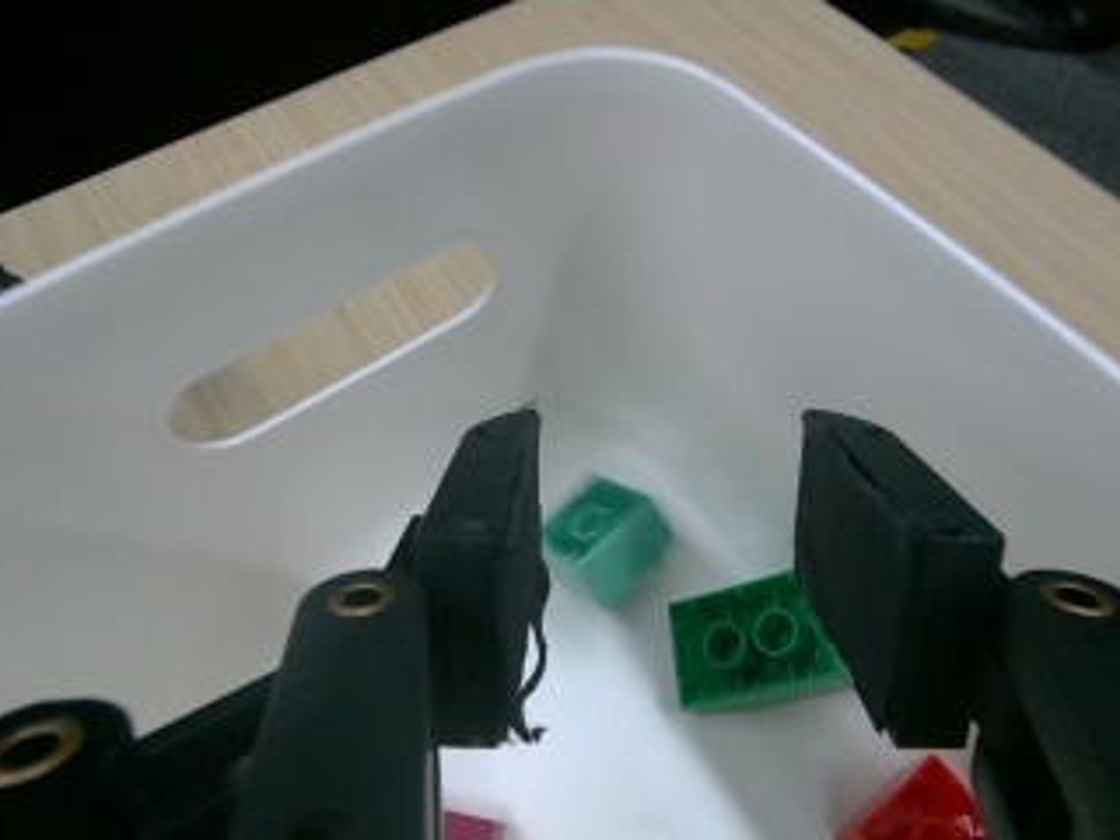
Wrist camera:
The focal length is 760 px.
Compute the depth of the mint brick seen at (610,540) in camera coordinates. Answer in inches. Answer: 9.2
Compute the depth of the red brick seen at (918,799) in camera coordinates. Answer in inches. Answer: 7.6
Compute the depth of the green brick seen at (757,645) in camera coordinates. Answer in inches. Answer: 8.4
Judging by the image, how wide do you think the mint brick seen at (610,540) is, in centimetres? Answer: 3.6
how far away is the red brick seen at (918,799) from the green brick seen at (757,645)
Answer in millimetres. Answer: 54
